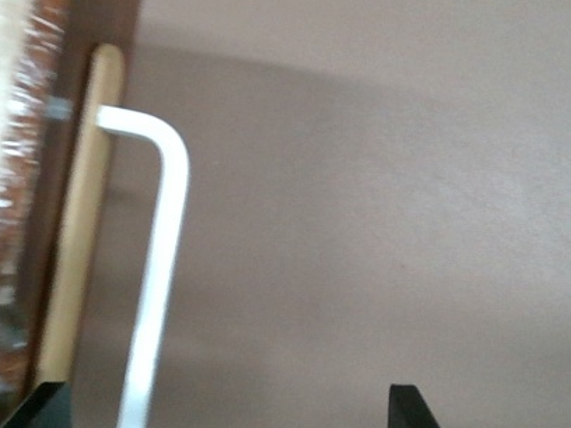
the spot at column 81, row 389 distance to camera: 12.4 inches
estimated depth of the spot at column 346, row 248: 12.7 inches
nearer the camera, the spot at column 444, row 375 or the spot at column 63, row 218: The spot at column 63, row 218
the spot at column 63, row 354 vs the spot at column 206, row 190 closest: The spot at column 63, row 354
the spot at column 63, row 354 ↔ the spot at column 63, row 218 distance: 1.7 inches
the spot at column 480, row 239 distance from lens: 12.7 inches
